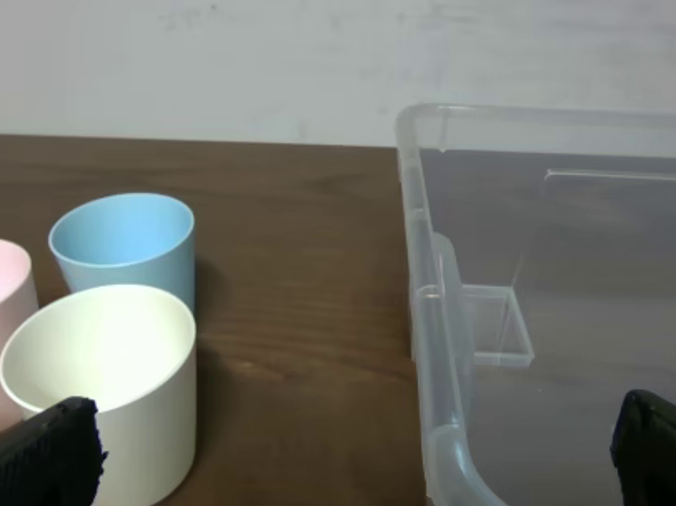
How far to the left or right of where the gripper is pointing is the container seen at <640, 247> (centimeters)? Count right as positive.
20.1
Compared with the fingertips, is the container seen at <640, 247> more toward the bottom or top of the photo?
top
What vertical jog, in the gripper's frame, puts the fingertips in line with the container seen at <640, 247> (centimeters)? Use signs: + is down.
9.9
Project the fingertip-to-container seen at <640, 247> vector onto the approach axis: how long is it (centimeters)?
25.6
